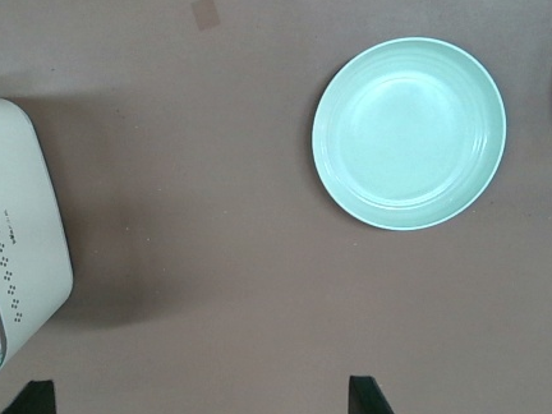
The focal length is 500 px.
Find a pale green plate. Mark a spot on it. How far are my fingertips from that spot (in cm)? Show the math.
Where the fingertips would meet: pixel (205, 389), depth ≈ 16.4 cm
Pale green plate: pixel (409, 119), depth ≈ 52.3 cm
Forward = object depth - fingertip depth = 52.3 - 16.4 = 35.9 cm
Right of the fingertips ≈ 19.3 cm
Down from the fingertips ≈ -15.0 cm
Straight-line distance = sqrt(forward^2 + right^2 + down^2) = sqrt(35.9^2 + 19.3^2 + (-15.0)^2) = 43.4 cm
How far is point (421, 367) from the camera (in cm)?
58.6
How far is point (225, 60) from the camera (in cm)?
52.5
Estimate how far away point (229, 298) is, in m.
0.580
